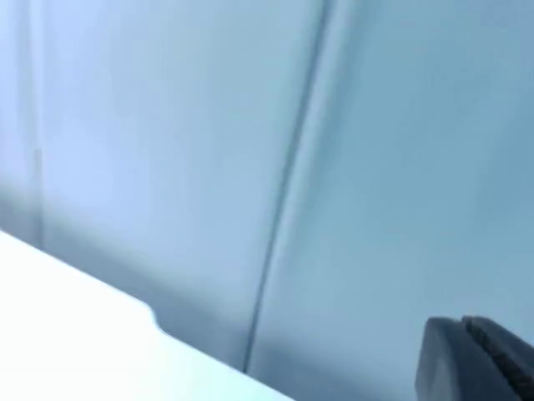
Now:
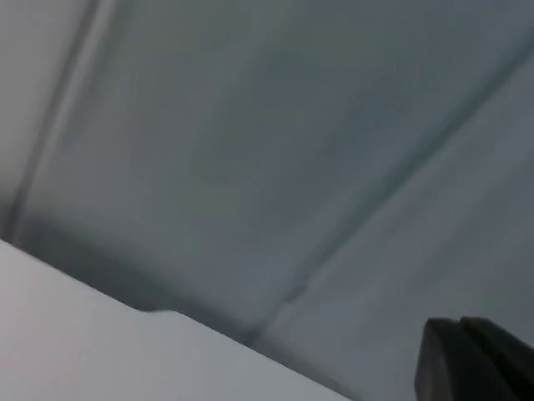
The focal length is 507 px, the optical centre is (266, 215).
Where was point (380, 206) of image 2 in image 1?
out of view
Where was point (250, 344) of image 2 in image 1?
out of view
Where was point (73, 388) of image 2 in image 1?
out of view
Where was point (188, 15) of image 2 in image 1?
[411, 90]
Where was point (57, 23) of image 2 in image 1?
[266, 131]
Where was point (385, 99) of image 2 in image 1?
out of view
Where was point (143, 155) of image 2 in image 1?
[364, 255]
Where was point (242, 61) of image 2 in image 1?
[485, 127]
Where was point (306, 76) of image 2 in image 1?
out of view
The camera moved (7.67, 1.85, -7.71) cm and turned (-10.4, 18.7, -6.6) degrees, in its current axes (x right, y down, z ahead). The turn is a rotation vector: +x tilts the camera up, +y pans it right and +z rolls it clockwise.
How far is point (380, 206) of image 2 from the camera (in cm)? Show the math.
Match in image 1: out of view, so can't triangulate
Depth by eye ≈ 58.2 cm
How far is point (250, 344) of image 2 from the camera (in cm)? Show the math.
Match in image 1: out of view, so can't triangulate
Depth by eye ≈ 76.9 cm
